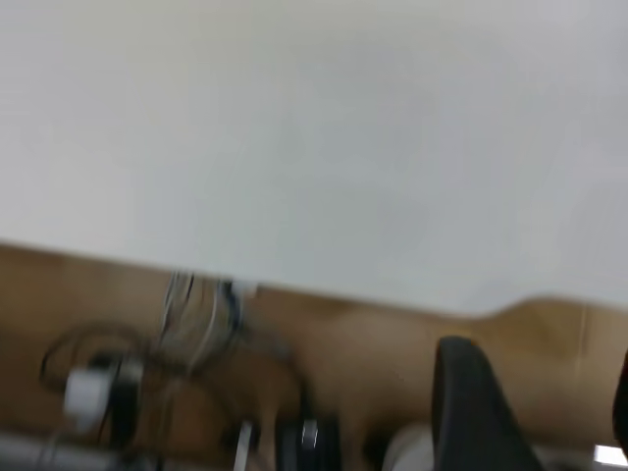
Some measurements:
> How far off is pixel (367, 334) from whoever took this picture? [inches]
49.1
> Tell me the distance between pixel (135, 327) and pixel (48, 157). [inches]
33.6
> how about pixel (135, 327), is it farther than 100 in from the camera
No
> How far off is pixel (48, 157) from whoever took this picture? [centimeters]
45.5
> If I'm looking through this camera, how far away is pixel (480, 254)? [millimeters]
439
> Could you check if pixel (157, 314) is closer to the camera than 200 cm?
Yes
